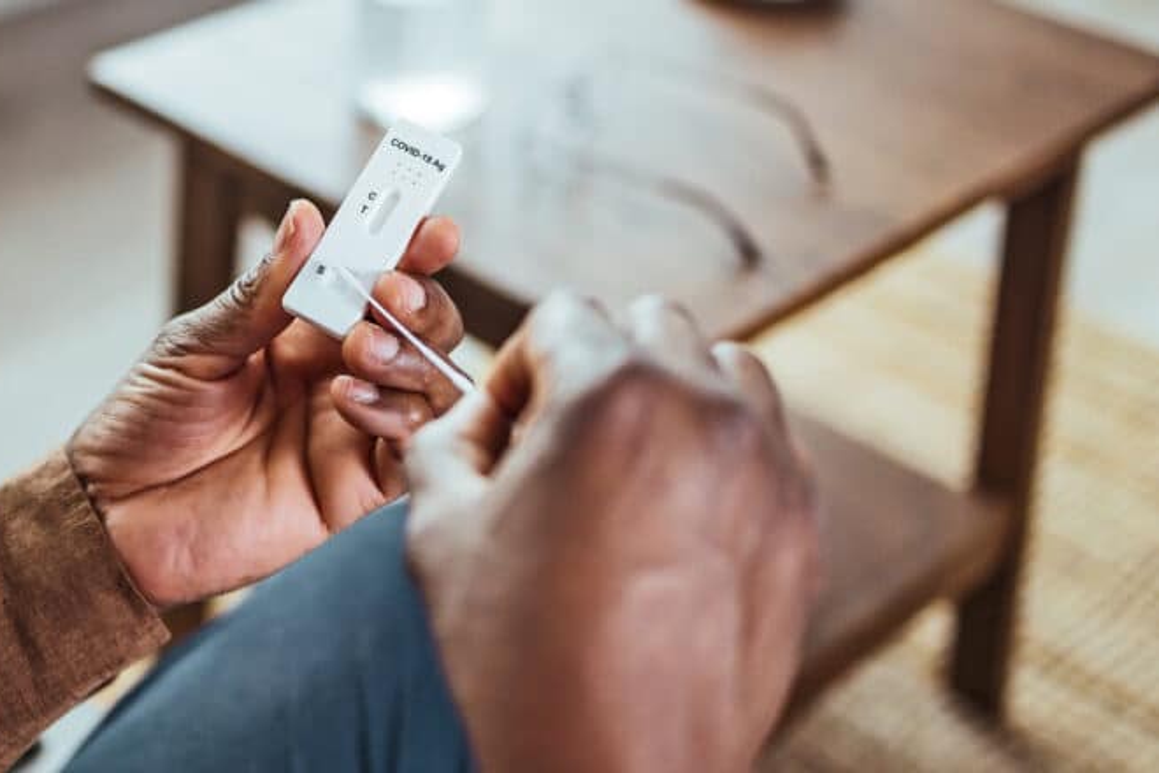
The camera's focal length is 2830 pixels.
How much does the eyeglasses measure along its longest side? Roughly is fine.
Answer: I make the eyeglasses about 0.14 m.
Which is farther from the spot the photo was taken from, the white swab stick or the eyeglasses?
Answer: The eyeglasses sits farther back.
